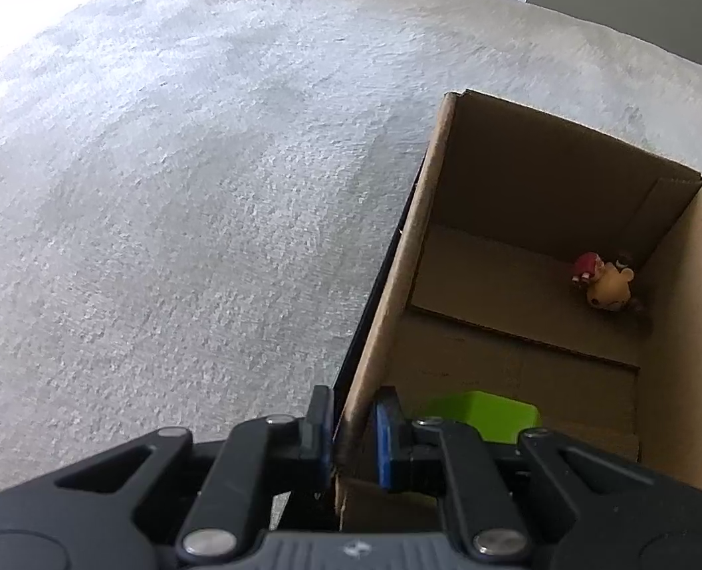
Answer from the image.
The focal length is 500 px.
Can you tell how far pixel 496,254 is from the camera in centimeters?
26.5 cm.
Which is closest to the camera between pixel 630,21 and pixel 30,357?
Pixel 30,357.
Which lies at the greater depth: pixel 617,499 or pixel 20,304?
Pixel 20,304.
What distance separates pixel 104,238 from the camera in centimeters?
28.1 cm.
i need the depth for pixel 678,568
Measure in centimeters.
4.6 cm.
